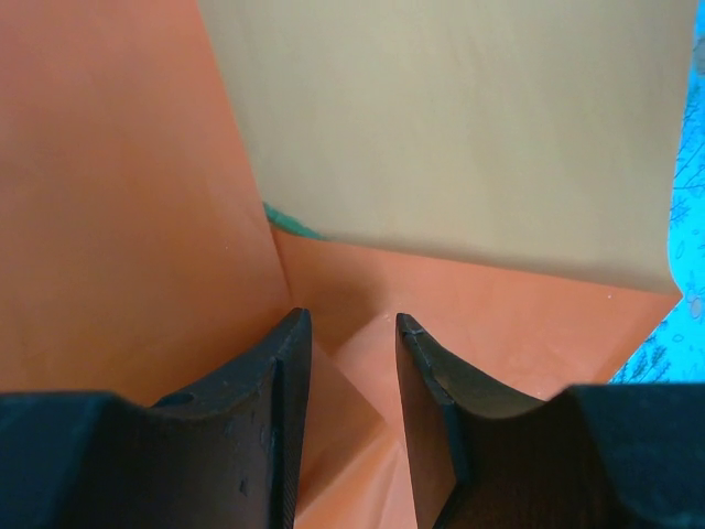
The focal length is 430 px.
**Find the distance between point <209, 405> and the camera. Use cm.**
about 7.2 cm

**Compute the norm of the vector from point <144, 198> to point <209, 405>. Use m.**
about 0.084 m

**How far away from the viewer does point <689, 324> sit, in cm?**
about 25.1 cm

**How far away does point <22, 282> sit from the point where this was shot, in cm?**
about 11.9 cm

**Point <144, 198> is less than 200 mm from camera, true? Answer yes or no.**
yes

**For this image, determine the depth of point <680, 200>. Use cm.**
about 24.4 cm

